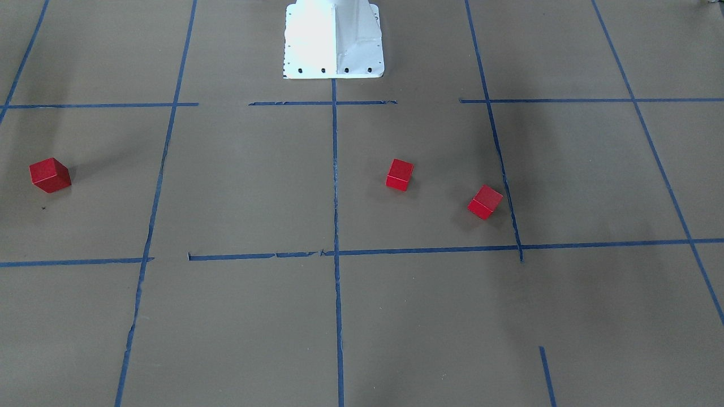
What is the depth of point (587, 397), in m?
0.743
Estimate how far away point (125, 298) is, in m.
0.780
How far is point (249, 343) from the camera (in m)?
0.754
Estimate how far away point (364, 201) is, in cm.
88.8
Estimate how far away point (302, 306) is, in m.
0.785
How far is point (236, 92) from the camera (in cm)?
100.1
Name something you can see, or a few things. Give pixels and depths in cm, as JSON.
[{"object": "red block", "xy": [399, 175], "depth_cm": 86.2}, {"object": "white central pedestal column", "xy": [323, 38], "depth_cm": 100.2}]
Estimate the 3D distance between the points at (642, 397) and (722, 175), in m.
0.608
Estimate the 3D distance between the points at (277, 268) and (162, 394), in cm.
30.1
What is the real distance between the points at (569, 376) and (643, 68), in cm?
87.8
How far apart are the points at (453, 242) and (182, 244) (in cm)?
58.2
